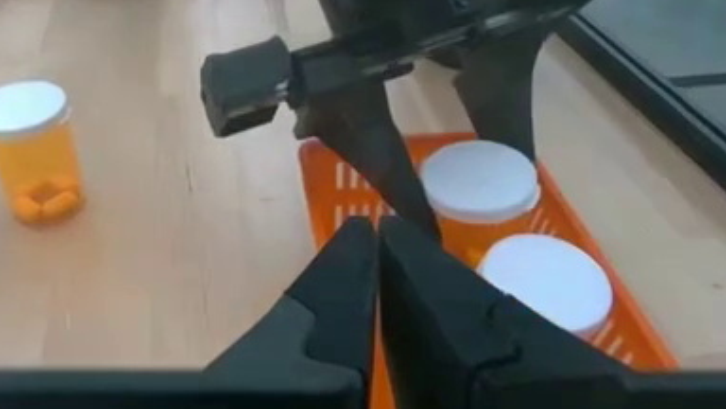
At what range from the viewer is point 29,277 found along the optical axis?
11.41 inches

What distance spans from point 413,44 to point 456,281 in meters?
0.199

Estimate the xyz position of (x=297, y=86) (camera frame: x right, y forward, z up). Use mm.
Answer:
(-27, 251, 49)

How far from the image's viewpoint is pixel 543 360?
63 millimetres

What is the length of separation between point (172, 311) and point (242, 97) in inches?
4.30

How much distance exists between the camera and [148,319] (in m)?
0.278

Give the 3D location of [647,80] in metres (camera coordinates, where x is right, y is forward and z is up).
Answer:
(0.197, 0.434, 0.087)

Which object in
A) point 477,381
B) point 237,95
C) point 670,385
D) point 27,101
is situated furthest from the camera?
point 27,101

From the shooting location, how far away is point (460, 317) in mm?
73

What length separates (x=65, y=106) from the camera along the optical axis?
0.970ft

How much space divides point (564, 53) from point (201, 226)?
1.080ft

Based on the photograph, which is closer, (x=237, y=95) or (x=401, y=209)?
(x=237, y=95)

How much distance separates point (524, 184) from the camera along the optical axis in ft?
0.847

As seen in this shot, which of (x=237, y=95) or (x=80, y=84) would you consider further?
(x=80, y=84)

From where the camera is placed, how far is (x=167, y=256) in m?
0.308

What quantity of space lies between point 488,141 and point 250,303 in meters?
0.132

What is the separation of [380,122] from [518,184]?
6.2 centimetres

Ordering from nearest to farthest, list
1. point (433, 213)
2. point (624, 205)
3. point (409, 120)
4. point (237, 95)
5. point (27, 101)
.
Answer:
point (237, 95) < point (433, 213) < point (27, 101) < point (624, 205) < point (409, 120)

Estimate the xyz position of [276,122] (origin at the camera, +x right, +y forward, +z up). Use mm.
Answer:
(-57, 401, 55)

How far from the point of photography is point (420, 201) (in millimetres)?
263

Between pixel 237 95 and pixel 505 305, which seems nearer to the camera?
pixel 505 305

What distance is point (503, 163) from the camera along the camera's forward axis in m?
0.267

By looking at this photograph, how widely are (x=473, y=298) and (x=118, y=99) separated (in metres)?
0.385
